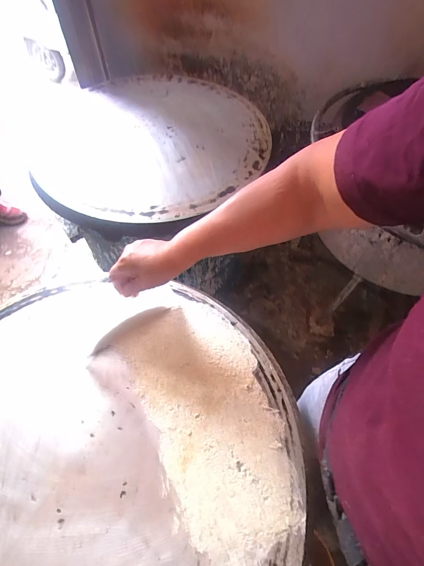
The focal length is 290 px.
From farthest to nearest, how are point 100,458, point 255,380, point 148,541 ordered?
point 255,380, point 100,458, point 148,541

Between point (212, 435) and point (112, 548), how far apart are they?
0.174 m

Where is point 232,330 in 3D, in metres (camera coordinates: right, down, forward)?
(0.036, 0.084, 0.524)

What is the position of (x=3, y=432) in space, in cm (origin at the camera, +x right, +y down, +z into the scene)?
(-30.4, 21.8, 42.6)

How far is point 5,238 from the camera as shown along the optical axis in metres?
1.578

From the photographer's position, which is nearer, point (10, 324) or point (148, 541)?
point (148, 541)

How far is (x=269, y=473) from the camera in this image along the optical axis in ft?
1.343

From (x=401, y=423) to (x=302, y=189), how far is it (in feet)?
0.724

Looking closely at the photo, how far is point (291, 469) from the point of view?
41.5 cm

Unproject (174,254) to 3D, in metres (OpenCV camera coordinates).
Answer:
(-0.050, -0.039, 0.394)

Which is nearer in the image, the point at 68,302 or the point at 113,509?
the point at 113,509

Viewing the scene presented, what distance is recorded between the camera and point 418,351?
197mm

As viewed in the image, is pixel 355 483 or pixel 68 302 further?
pixel 68 302

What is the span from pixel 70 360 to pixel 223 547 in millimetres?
342

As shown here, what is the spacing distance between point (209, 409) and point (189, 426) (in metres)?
0.039

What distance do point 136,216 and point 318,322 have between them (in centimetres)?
101.9

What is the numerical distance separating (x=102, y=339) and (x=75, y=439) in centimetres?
14.9

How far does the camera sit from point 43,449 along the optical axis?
1.345ft

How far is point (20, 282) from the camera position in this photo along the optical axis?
143.1 centimetres

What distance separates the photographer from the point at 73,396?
1.473ft

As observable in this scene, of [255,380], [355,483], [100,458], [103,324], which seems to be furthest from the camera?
[103,324]

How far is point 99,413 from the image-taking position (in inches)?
17.07

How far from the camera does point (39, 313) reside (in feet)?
1.751
